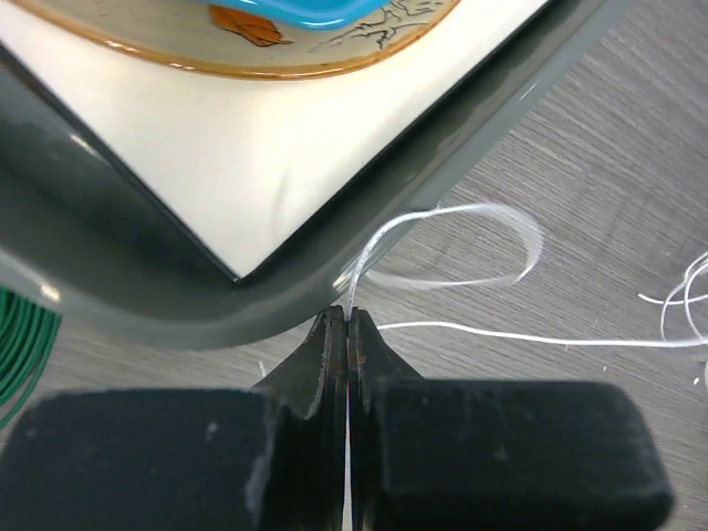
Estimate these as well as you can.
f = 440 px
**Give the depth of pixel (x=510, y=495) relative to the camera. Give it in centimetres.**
3 cm

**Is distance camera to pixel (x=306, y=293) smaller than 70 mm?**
no

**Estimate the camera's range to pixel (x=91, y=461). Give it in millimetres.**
31 mm

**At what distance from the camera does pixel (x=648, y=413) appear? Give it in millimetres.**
276 mm

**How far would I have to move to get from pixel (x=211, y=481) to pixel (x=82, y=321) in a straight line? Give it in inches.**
4 in

